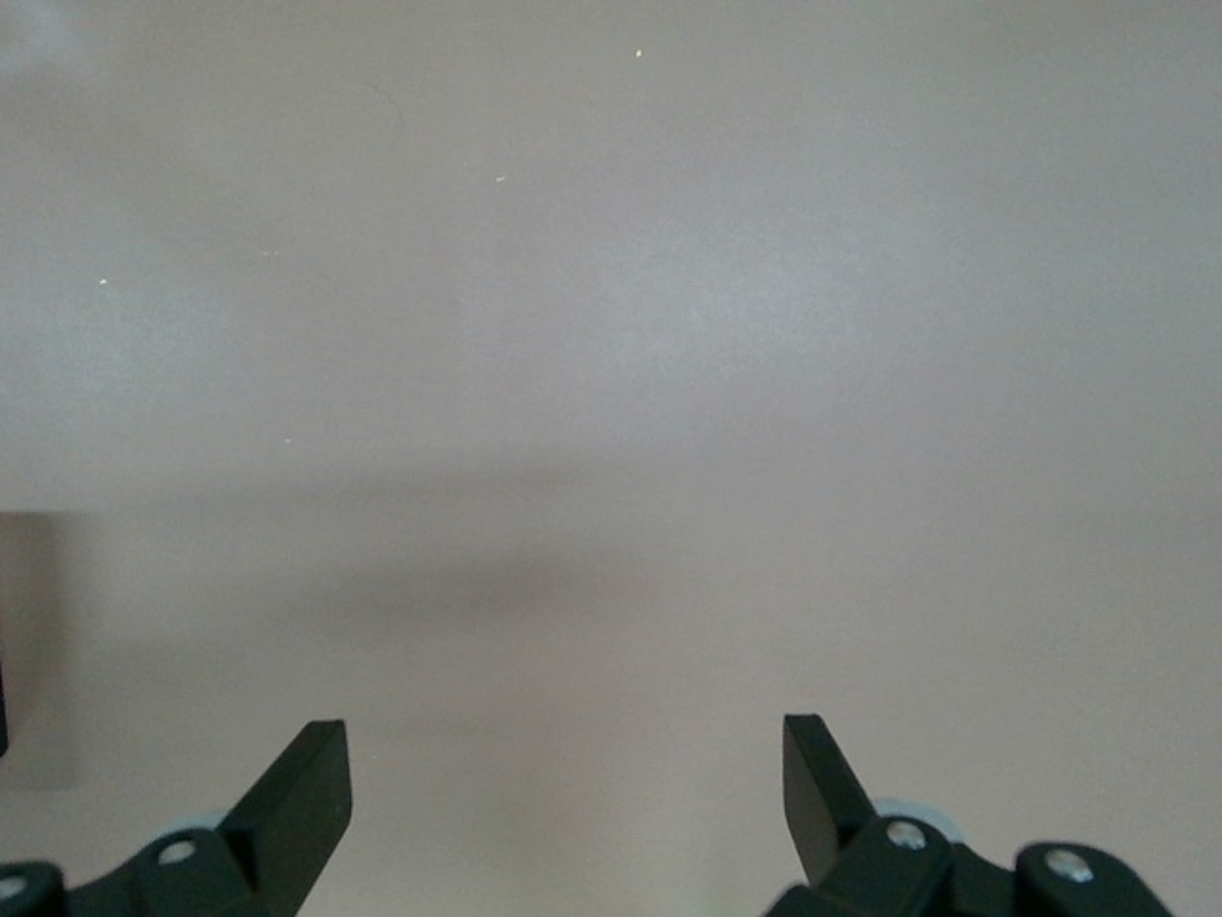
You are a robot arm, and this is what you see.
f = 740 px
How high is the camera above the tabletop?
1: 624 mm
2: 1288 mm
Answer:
1
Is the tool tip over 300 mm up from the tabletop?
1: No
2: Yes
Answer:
2
